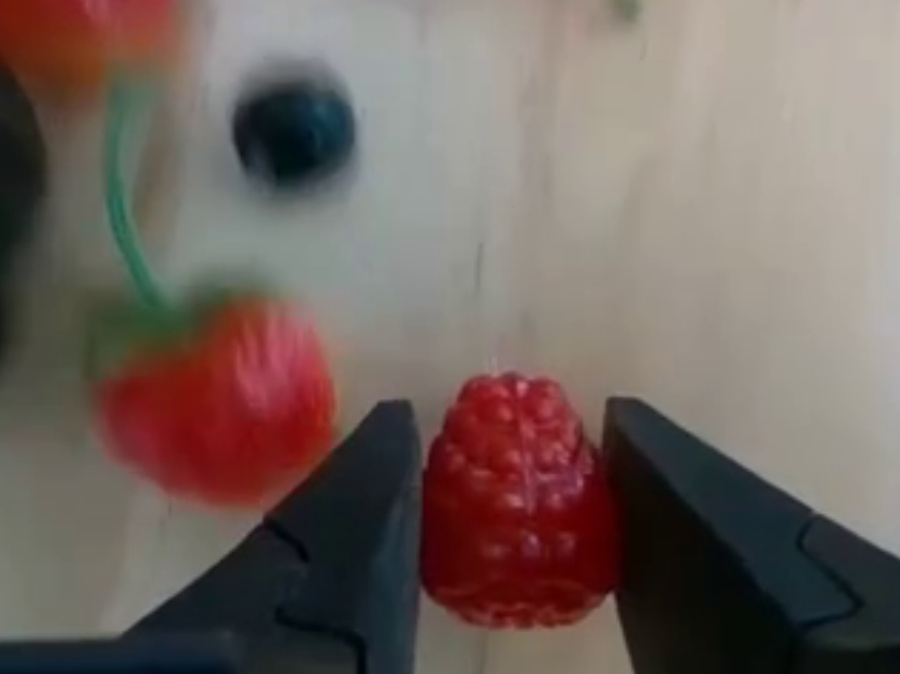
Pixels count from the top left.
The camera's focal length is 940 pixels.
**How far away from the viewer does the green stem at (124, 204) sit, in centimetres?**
11.9 centimetres.

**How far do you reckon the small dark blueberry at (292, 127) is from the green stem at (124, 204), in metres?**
0.025 metres.

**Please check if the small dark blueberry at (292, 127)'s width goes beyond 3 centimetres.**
No.

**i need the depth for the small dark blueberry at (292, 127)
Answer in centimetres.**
11.3 centimetres.

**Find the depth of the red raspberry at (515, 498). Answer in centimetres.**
9.6 centimetres.

